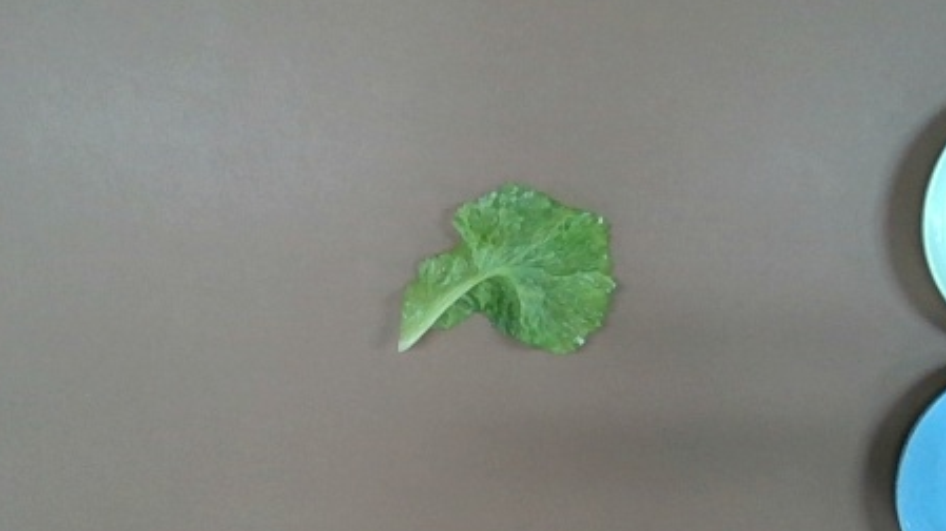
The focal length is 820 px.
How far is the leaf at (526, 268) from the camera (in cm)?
61.6
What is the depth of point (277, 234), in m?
0.609
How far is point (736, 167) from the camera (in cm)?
60.6
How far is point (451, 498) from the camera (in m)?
0.644
